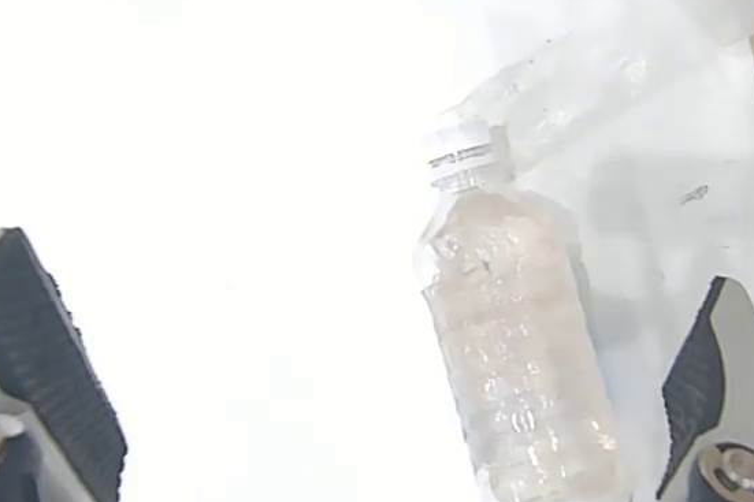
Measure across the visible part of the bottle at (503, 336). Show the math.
Real span ≈ 6.4 cm
Opposite edges: (442, 352), (585, 315)
Apparent span = √((585 − 442)² + (352 − 315)²) = 148 px
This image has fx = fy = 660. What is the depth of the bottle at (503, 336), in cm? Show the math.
Distance = focal length × real span / apparent span = 660 × 6.4 / 148 = 28.5 cm
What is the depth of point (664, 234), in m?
0.299
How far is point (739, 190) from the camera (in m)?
0.289
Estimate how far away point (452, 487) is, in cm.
33.5
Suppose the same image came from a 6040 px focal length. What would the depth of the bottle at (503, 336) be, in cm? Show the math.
Distance = focal length × real span / apparent span = 6040 × 6.4 / 148 = 261.2 cm
